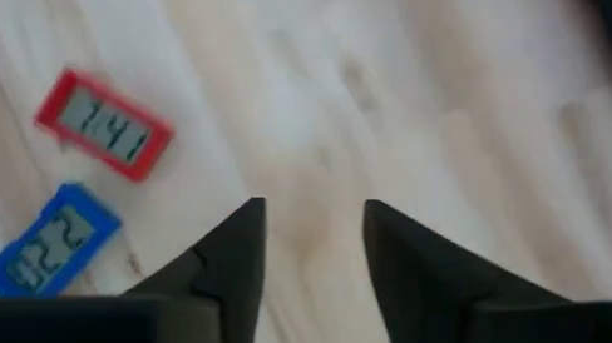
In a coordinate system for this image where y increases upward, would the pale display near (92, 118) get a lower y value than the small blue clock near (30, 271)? no
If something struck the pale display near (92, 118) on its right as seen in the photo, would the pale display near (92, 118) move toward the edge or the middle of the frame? the edge
